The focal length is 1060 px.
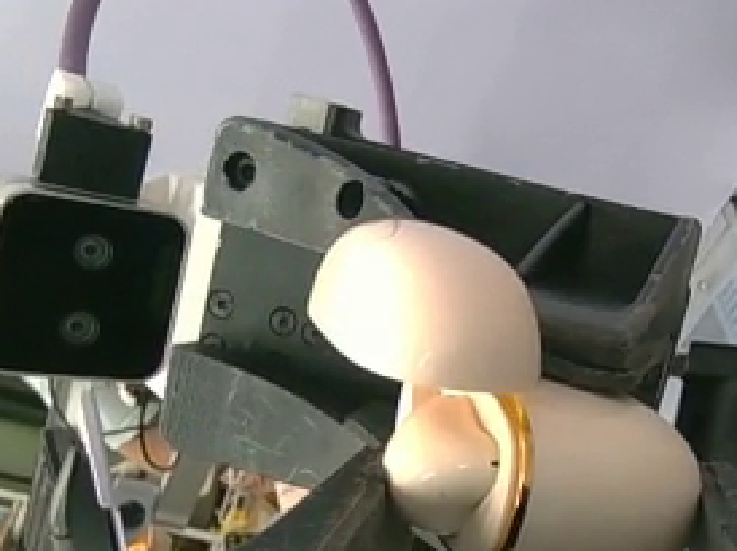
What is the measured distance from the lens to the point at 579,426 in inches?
5.03

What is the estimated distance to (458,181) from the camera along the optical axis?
0.21 m

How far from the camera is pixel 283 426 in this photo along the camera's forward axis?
0.21 meters

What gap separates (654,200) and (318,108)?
55.2 cm

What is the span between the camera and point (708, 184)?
0.73 metres

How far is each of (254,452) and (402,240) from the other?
0.313ft

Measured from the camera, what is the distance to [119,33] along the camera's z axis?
0.69 metres

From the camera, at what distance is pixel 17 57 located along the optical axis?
698 mm

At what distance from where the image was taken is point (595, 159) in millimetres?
727

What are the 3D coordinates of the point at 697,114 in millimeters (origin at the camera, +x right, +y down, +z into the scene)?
(224, -111, 701)

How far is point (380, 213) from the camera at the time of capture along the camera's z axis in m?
0.20

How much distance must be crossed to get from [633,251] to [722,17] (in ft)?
1.70

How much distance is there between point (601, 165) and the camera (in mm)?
729

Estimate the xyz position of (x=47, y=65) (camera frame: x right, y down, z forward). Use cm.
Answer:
(-19.2, -12.7, 70.2)

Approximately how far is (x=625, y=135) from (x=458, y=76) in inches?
4.82

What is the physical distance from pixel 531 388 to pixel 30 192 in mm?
141

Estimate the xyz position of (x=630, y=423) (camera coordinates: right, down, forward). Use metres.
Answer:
(0.033, 0.019, 0.130)
